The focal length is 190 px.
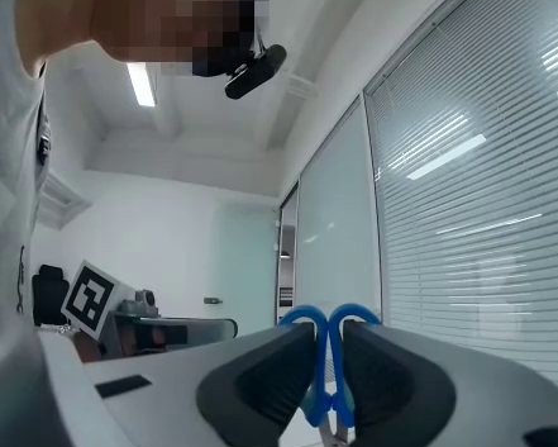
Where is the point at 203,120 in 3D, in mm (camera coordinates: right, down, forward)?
(-1147, -1463, 2628)

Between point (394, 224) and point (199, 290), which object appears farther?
point (199, 290)

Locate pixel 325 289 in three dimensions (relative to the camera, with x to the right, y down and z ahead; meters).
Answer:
(0.270, 0.398, 1.085)

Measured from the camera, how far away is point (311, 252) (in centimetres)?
135.8

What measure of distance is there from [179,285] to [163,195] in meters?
1.168

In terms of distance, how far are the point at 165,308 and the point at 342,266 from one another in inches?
88.83

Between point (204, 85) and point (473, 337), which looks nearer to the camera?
point (473, 337)

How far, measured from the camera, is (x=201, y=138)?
2828 millimetres

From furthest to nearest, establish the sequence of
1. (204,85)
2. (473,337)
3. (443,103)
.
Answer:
1. (204,85)
2. (443,103)
3. (473,337)

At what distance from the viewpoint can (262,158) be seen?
2.945m

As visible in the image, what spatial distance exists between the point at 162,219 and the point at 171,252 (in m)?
0.440

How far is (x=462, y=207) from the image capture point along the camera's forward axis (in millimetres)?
368

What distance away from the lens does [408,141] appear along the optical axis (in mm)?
593

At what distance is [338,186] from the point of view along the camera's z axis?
109.8cm

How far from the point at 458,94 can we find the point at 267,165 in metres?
2.709

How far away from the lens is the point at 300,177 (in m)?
1.883

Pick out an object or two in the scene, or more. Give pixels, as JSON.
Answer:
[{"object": "blue handles", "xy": [327, 346]}]

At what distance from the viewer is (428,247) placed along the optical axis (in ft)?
1.536
